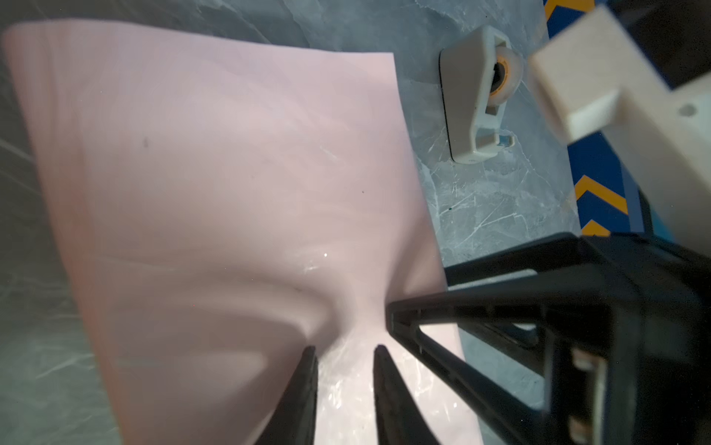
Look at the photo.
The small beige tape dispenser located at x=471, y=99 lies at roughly 0.25 m from the camera.
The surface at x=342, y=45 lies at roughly 0.21 m from the camera.
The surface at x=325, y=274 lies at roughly 0.10 m from the camera.
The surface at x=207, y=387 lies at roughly 0.08 m from the camera.
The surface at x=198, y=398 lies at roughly 0.08 m from the camera.
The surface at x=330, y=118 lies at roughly 0.11 m from the camera.
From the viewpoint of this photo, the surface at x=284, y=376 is 0.09 m away.
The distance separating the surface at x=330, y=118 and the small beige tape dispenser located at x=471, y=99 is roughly 0.20 m.
